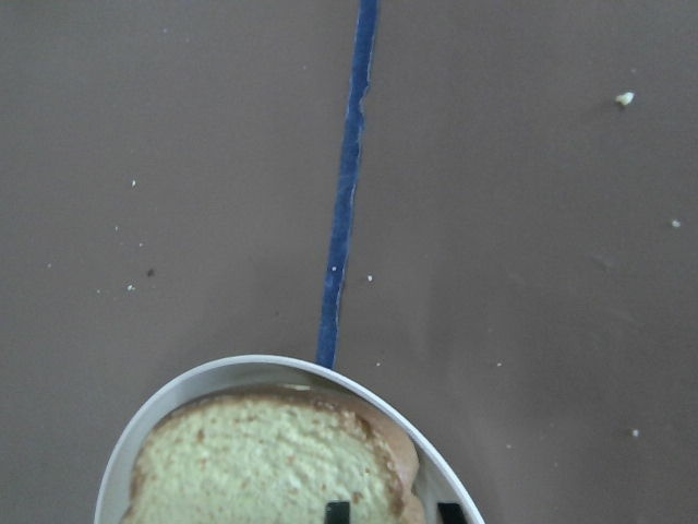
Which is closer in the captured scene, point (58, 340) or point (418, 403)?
point (418, 403)

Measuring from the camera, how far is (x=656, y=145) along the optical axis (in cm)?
18.3

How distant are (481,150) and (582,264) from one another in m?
0.061

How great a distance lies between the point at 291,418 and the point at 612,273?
0.128 metres

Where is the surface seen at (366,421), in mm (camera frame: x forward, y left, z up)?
(170, -6, -54)

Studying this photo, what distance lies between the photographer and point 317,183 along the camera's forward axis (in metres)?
0.237

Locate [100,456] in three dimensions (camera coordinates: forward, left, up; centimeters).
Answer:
(28.8, 14.3, -11.2)

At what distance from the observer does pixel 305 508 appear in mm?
158

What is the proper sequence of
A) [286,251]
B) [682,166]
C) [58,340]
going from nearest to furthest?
[682,166] < [286,251] < [58,340]

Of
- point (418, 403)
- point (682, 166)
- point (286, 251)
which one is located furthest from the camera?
point (286, 251)

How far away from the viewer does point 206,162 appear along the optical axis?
10.39 inches

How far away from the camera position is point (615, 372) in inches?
7.35

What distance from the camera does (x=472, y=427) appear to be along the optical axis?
20.6 centimetres

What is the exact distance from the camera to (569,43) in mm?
195

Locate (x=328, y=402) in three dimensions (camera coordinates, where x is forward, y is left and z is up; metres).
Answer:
(0.174, 0.007, -0.049)

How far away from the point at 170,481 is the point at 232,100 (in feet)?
0.588

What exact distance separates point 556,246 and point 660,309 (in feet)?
0.137

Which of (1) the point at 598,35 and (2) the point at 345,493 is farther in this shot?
(1) the point at 598,35

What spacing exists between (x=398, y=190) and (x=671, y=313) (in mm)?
114

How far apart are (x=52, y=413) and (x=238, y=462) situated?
0.656 feet

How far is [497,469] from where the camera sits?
0.663 feet

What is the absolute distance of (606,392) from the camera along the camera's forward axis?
18.8 centimetres

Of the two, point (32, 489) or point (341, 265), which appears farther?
point (32, 489)
